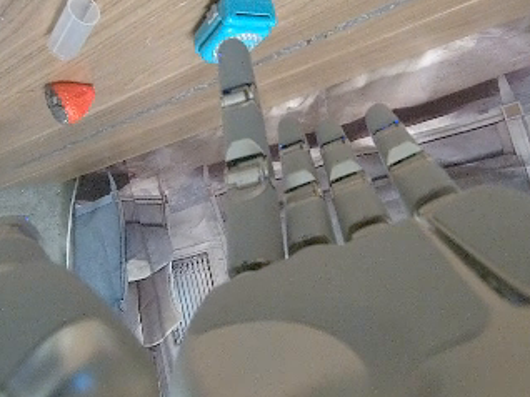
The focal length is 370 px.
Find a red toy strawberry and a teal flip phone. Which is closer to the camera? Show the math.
Red toy strawberry: pixel (67, 100), depth ≈ 39.8 cm
Teal flip phone: pixel (237, 24), depth ≈ 30.9 cm
Comparison: 30.9 < 39.8
Closer to the camera: teal flip phone
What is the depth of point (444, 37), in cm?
59.9
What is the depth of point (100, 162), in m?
0.913
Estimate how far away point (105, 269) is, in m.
1.008
